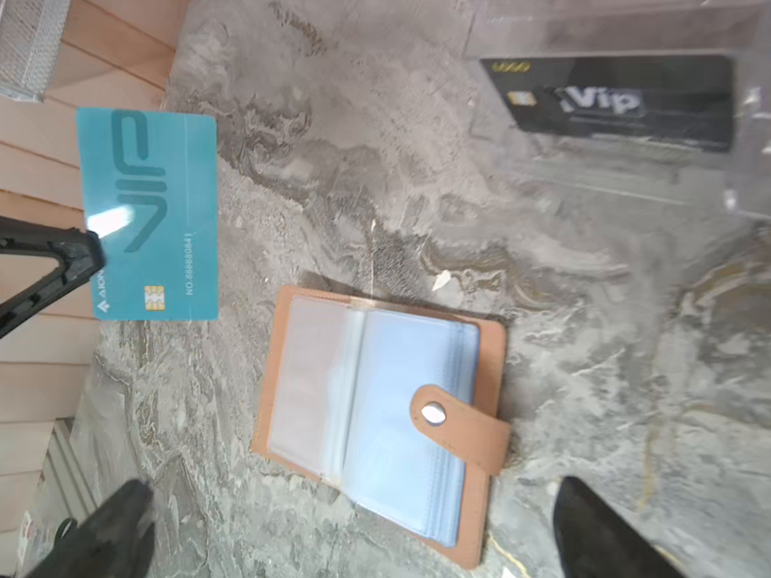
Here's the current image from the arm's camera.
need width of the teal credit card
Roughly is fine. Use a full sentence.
In reality, the teal credit card is 5 cm wide.
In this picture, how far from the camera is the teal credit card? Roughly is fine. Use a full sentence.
The teal credit card sits 18 cm from the camera.
